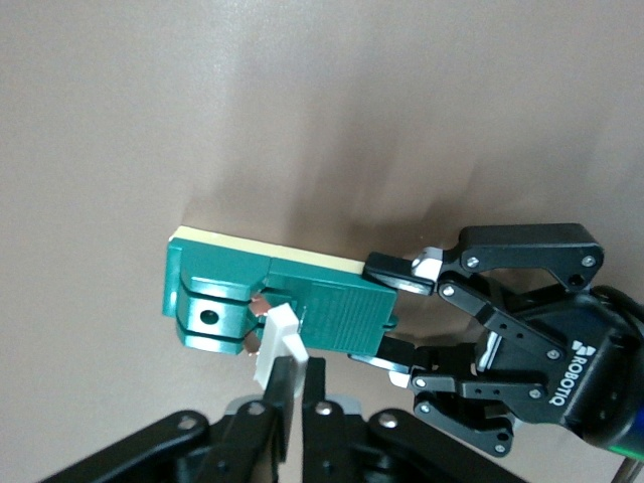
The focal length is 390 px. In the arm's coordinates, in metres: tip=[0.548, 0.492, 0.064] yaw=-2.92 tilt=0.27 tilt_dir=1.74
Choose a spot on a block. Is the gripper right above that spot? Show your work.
Block: at (303, 302)
Spot straight below the gripper: (303, 329)
Error right in the picture ≈ -0.001 m
Error up in the picture ≈ 0.016 m
Picture right, in the arm's axes = (cos(yaw), sin(yaw)) = (cos(-2.92), sin(-2.92)) = (-0.976, -0.220)
Picture up, in the arm's axes = (-sin(yaw), cos(yaw)) = (0.220, -0.976)
Move = error right × picture right + error up × picture up = -0.001 × (-0.976, -0.220) + 0.016 × (0.220, -0.976) = (0.004, -0.015) m
Goal = tip + move = (0.548, 0.492) + (0.004, -0.015) = (0.552, 0.477) m
Distance to move = √(0.004² + (-0.015)²) = 0.016 m
Lined up (within 0.02 m)? 0.016 < 0.02, so yes
